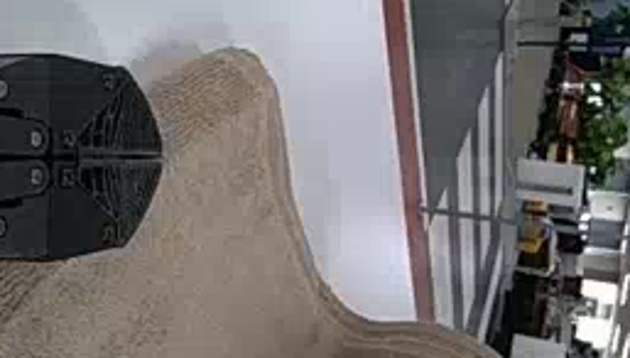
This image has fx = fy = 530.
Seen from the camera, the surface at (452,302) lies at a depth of 486.6 centimeters.
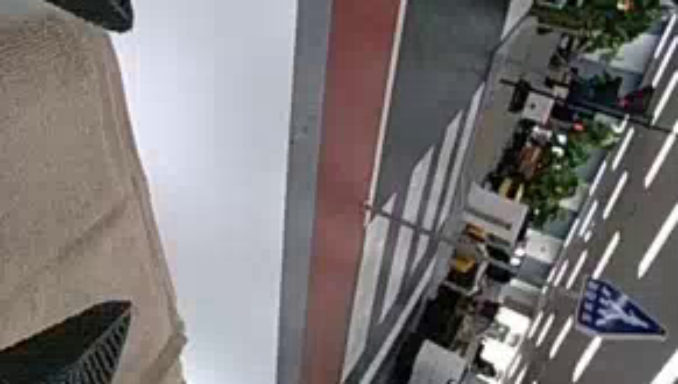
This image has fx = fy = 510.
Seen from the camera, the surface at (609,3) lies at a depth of 799.3 centimeters.
